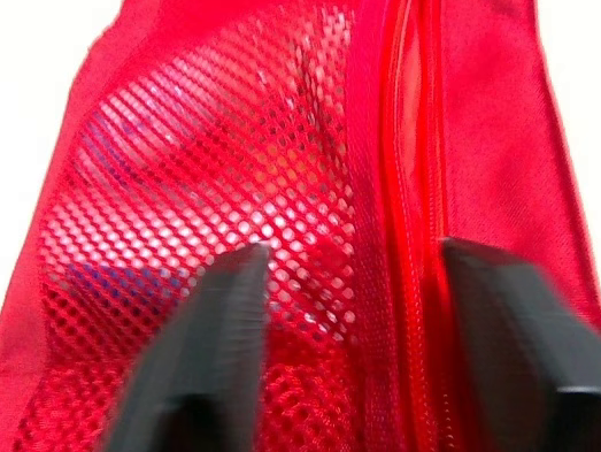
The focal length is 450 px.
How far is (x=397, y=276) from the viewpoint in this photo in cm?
9.3

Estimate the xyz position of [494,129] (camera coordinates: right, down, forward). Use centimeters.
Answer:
(5.1, -2.5, 11.4)

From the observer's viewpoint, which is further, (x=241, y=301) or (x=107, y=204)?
(x=107, y=204)

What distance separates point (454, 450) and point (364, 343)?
0.025 m

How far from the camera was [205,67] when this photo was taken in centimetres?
13.5

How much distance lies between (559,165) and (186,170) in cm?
9.6

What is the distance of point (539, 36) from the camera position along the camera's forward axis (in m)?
0.122

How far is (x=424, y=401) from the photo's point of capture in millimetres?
84

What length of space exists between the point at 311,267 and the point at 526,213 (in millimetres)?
53

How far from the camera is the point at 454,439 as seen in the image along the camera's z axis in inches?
3.13

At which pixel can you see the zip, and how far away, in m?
(405, 163), 0.107 m

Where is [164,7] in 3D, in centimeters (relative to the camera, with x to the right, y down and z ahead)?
(-5.0, -8.1, 16.5)

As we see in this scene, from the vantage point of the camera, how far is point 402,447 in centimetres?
8.4

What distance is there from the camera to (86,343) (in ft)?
0.391

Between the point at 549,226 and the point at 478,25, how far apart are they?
0.061 metres

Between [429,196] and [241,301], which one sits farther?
[429,196]

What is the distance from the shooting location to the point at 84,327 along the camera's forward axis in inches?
4.73
